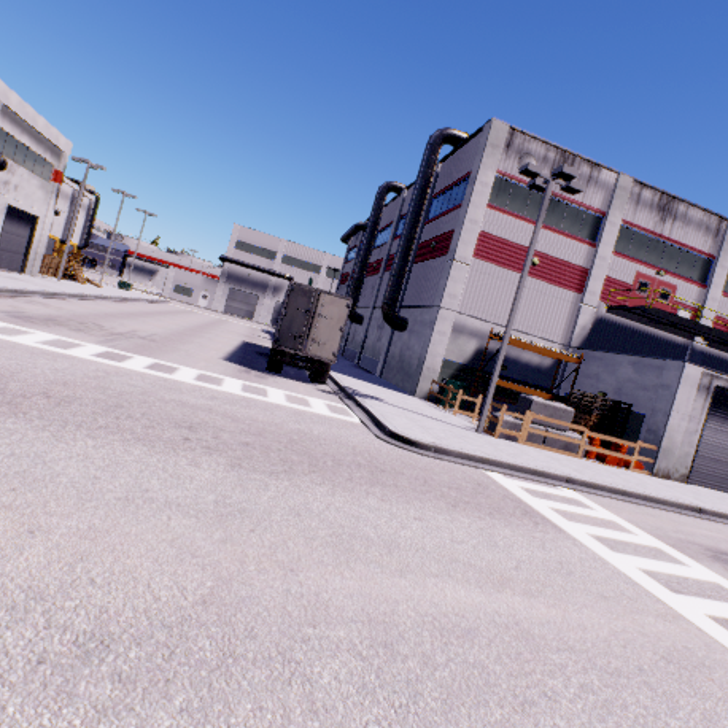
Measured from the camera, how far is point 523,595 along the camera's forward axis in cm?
631

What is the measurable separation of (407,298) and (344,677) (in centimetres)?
3015

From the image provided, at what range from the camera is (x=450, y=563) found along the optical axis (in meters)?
6.70

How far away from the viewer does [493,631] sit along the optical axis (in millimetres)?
5224

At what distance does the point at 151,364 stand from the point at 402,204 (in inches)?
1194

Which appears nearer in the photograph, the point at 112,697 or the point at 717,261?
the point at 112,697

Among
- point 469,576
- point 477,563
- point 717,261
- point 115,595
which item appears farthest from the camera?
point 717,261

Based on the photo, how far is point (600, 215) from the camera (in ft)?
91.0

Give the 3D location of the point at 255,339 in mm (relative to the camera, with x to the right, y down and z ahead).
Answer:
(-8828, -2035, 42113)

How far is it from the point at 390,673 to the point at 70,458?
500 cm

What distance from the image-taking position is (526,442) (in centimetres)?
1915

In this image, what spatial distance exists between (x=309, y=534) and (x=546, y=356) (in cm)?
2431

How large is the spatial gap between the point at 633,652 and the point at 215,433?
24.8 feet

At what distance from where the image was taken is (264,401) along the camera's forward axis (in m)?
14.9

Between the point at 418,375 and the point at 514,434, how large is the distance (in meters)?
8.36

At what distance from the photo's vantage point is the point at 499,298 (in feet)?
88.9

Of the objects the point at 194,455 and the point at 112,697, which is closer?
the point at 112,697

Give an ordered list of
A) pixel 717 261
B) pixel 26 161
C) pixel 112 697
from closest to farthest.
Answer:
pixel 112 697 → pixel 717 261 → pixel 26 161

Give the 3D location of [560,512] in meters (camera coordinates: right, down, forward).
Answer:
(4.38, 3.29, 11.15)

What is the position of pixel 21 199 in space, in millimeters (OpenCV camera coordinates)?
(-23992, -11588, 36623)

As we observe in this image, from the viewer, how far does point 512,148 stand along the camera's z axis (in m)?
26.3

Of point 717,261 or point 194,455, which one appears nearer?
point 194,455

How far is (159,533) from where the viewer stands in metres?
5.45
